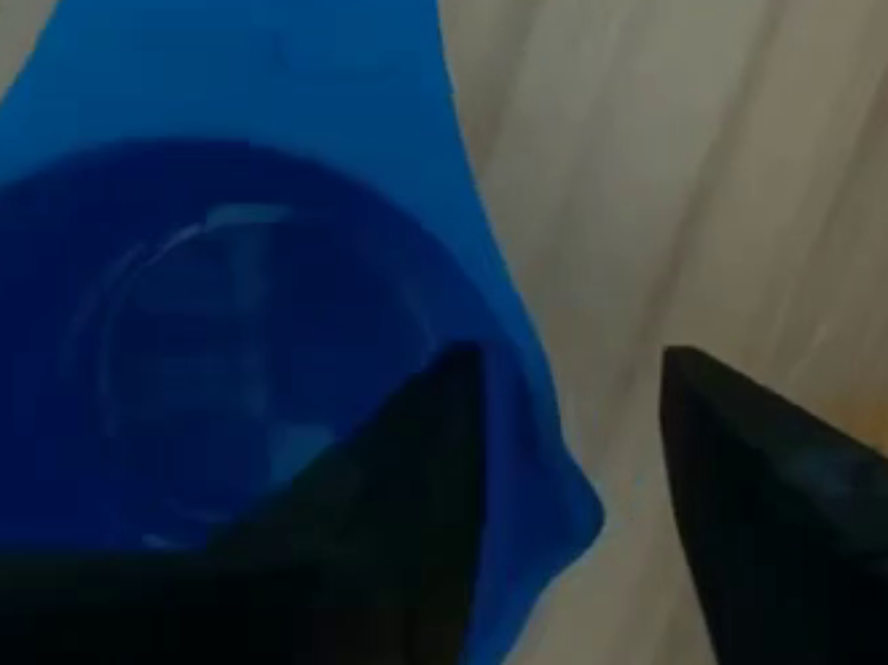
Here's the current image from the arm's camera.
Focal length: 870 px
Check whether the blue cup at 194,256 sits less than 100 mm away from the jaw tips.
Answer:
Yes
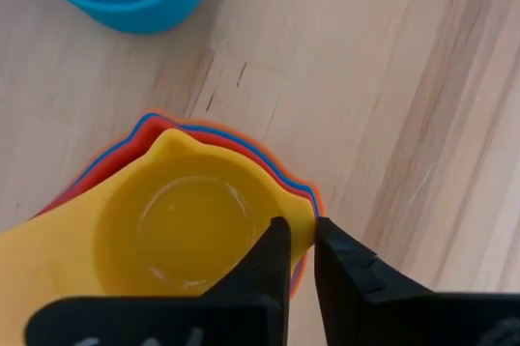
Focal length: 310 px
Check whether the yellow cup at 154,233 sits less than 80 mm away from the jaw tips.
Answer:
Yes
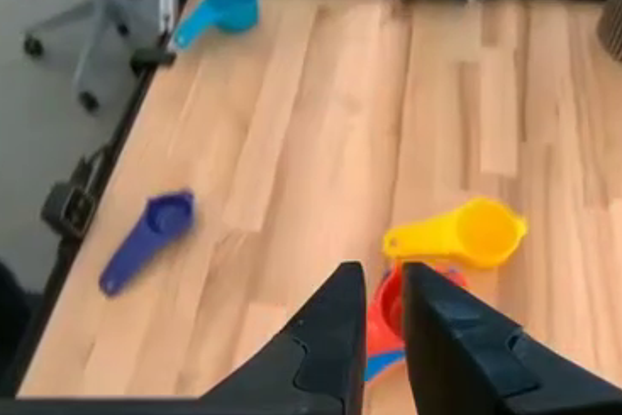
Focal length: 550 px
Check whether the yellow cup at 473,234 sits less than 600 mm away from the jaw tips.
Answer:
Yes
